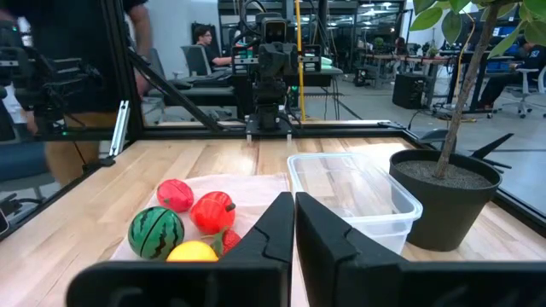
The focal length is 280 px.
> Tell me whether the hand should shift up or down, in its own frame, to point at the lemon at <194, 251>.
Down.
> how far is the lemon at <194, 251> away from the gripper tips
Around 21.3 cm.
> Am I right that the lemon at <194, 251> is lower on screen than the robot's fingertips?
Yes.
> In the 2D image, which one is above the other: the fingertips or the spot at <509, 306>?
The fingertips.
